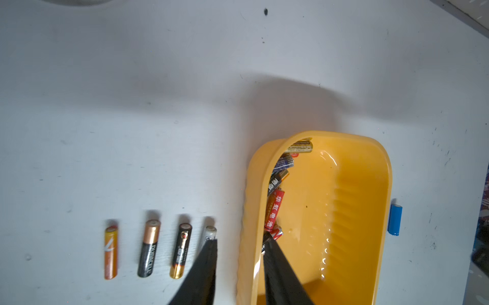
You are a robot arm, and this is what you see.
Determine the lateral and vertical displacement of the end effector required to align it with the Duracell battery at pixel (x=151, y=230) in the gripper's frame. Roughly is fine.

9 cm left, 5 cm down

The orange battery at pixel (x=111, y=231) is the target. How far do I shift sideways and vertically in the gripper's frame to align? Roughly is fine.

12 cm left, 4 cm down

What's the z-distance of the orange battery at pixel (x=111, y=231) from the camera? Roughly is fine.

15 cm

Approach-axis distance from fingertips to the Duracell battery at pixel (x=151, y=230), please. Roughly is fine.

5 cm

